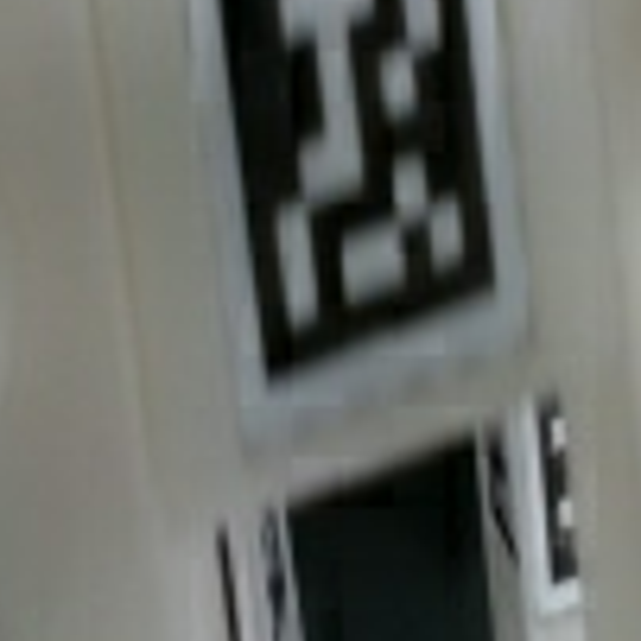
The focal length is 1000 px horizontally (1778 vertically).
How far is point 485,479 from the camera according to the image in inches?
7.38

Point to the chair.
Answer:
[15, 257]

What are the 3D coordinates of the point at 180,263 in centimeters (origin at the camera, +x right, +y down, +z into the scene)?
(-1.3, -0.3, 9.6)

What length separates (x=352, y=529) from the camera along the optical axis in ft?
0.666

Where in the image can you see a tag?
(345, 98)

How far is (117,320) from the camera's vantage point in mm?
96

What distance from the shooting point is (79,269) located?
95mm

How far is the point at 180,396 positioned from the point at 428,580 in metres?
0.117

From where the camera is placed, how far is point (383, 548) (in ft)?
0.669

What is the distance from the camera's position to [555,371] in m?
0.098

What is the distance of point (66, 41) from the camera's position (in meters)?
0.094

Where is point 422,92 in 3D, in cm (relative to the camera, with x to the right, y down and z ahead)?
(1.0, -1.2, 9.4)

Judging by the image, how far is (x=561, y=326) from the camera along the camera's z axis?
0.319ft

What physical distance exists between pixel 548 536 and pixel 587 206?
69mm
